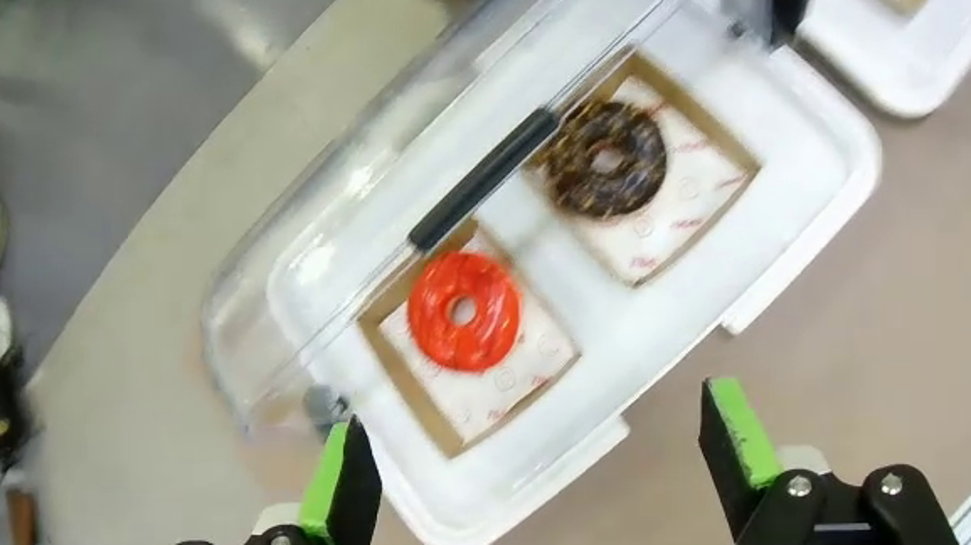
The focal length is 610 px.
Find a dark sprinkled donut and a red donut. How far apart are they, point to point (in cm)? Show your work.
Dark sprinkled donut: pixel (591, 185), depth ≈ 44.2 cm
Red donut: pixel (472, 345), depth ≈ 44.1 cm
Offset in the image plane ≈ 14.6 cm
Depth offset = 44.2 - 44.1 = 0.1 cm
Straight-line distance = √(offset in the image plane² + depth offset²) = √(14.6² + 0.1²) = 14.6 cm
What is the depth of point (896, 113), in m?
0.378
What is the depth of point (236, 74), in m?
1.765
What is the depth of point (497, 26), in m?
0.324
